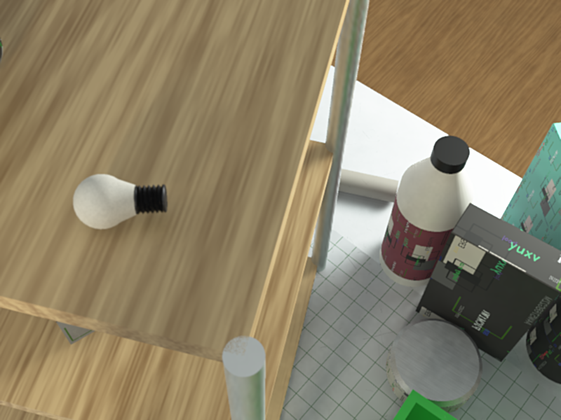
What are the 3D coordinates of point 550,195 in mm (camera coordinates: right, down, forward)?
(247, -13, 648)

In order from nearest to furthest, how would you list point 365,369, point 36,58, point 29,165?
point 29,165 < point 36,58 < point 365,369

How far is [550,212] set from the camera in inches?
25.71

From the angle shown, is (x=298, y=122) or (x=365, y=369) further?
(x=365, y=369)

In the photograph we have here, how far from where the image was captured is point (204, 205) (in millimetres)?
299

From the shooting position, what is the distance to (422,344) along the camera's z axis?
65.8cm

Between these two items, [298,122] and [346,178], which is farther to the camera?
[346,178]

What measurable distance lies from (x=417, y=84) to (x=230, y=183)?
1710 mm

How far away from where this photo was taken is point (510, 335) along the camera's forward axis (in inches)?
25.19

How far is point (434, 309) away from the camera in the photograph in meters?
0.687

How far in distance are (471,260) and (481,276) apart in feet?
0.065

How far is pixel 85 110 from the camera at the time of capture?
325 millimetres

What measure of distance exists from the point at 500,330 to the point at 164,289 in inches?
17.54

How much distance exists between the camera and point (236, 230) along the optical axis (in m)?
0.293

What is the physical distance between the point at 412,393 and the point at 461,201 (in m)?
0.167

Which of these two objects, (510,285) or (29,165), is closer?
(29,165)

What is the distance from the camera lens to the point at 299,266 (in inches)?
19.82

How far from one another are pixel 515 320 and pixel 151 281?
427 mm

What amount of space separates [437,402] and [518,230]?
172 mm

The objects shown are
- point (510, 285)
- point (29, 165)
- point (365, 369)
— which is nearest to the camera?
point (29, 165)

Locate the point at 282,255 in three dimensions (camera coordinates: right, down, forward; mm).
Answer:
(1, 32, 508)

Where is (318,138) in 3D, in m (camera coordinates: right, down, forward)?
(0.044, -0.084, 0.824)

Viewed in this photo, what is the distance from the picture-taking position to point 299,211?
0.527 metres
